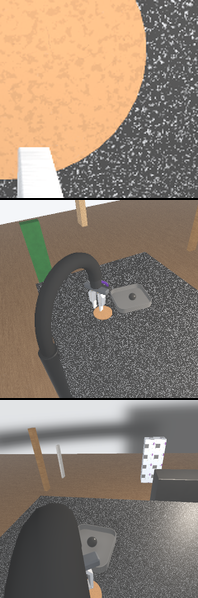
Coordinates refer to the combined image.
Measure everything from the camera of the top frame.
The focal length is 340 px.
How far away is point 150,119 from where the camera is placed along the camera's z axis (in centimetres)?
15.1

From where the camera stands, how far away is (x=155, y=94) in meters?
0.15

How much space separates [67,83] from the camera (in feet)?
0.42

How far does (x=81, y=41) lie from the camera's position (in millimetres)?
121
